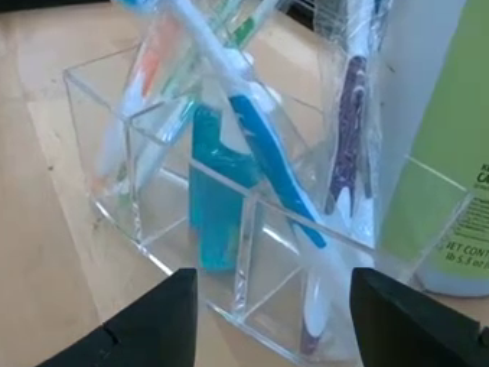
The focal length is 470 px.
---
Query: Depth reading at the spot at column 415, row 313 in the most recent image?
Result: 8.0 cm
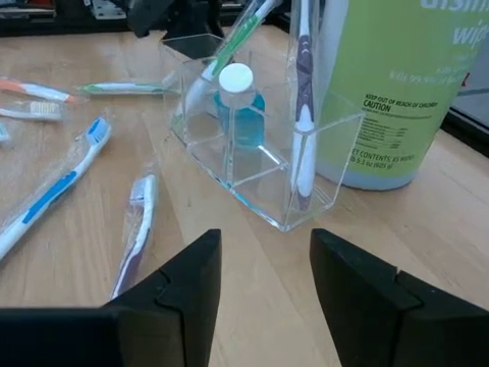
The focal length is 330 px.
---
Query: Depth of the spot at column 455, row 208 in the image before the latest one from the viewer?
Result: 19.7 cm
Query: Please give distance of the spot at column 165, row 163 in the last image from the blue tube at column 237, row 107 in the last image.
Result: 9.2 cm
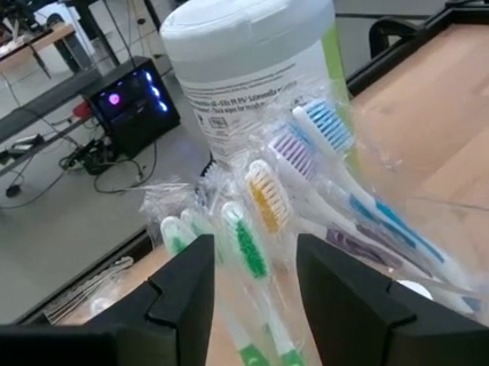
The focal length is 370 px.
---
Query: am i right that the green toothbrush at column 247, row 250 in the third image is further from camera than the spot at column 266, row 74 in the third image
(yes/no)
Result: no
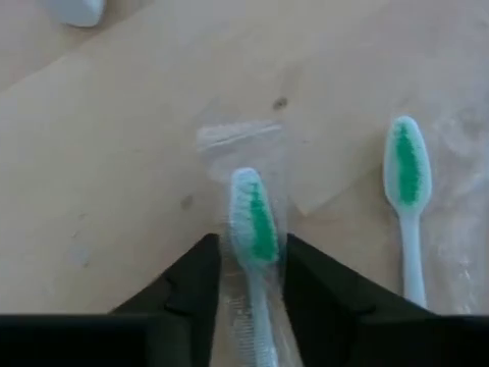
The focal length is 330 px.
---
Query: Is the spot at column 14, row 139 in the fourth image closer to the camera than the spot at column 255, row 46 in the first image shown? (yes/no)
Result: yes
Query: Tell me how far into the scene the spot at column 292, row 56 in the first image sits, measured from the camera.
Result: 45.1 cm
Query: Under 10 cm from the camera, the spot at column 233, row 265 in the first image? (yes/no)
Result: no
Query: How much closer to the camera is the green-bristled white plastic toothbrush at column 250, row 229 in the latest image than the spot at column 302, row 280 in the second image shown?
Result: 9.6 cm
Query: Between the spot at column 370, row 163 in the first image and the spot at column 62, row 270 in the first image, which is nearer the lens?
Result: the spot at column 370, row 163 in the first image
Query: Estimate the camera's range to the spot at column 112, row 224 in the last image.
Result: 10.5 cm
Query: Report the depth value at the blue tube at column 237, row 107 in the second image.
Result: 22.3 cm
